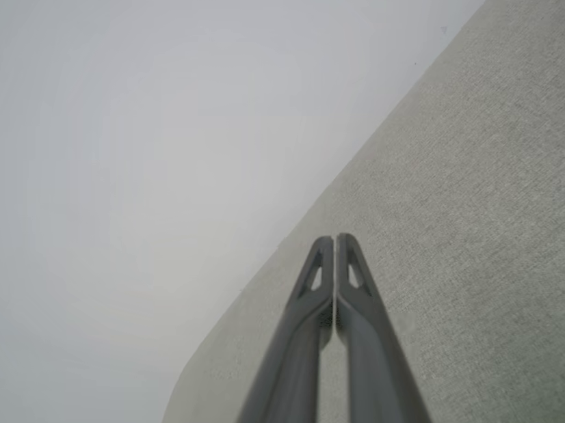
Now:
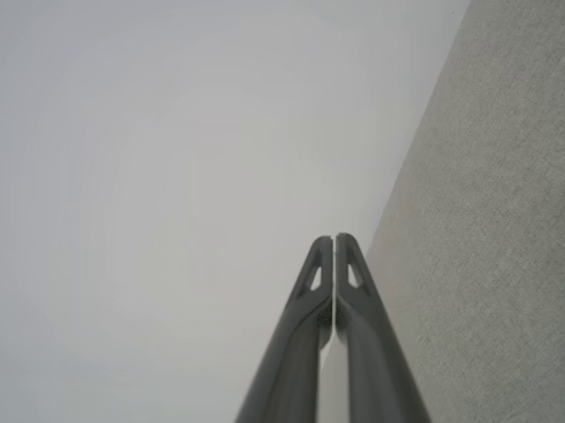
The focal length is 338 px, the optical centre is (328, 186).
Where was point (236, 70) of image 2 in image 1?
[201, 34]
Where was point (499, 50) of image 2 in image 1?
[447, 111]
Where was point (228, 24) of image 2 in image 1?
out of view
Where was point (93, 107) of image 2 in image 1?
[25, 11]
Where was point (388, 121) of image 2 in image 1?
[331, 137]
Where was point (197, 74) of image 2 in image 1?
[158, 21]
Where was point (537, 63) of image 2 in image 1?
[473, 132]
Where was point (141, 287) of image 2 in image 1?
[12, 224]
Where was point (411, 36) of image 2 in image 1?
[374, 69]
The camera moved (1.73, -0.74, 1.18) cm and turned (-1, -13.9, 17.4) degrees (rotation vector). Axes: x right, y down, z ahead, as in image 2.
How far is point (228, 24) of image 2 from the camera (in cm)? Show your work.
Same point in image 1: out of view, so can't triangulate
Depth by eye ≈ 50.6 cm
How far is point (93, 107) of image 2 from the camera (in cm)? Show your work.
Same point in image 1: (25, 11)
Lens distortion: too large to triangulate
Depth by eye ≈ 53.6 cm
